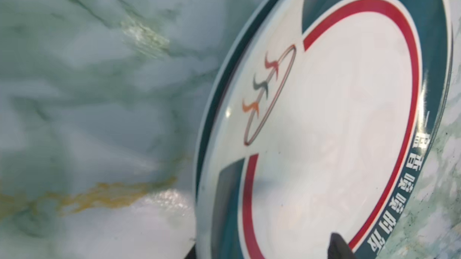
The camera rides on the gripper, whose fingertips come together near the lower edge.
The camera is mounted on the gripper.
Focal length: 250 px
How far ahead of the fingertips is the plate near (327, 104), measured along the gripper's pointing direction?
4.9 cm

Gripper needs to face the plate near (327, 104). What's the shift across and up/down?
3.0 cm right, then 3.3 cm up

